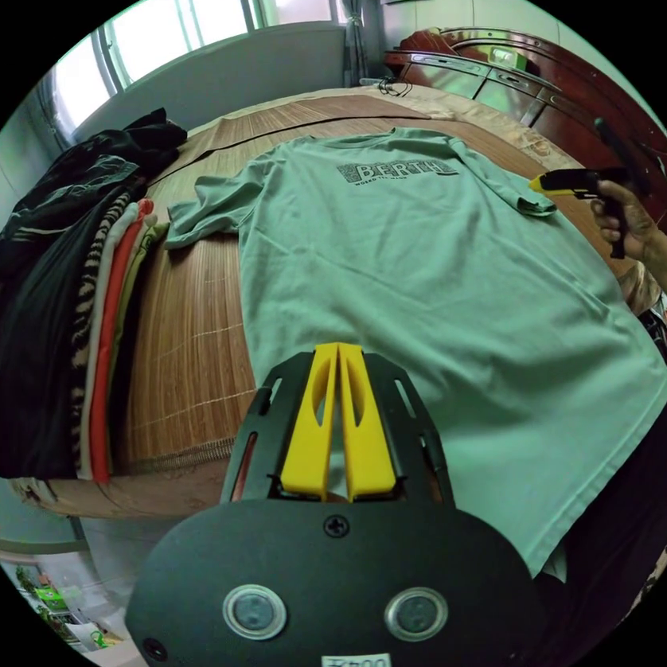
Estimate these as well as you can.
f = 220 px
Pixel (141,353) appears at a camera distance of 20.8 cm.
The estimated depth of pixel (213,353) from the camera is 19.4 cm.
From the viewpoint of this photo, pixel (157,414) is 17.3 cm away.
Pixel (498,212) has a depth from the camera of 26.1 cm.
distance from pixel (498,212) to pixel (157,414) is roughly 51.0 cm
From where the picture was taken, pixel (212,278) is about 24.0 cm away.
From where the picture was taken, pixel (401,478) is about 5.8 cm away.
In this image, the depth of pixel (493,465) is roughly 14.1 cm.
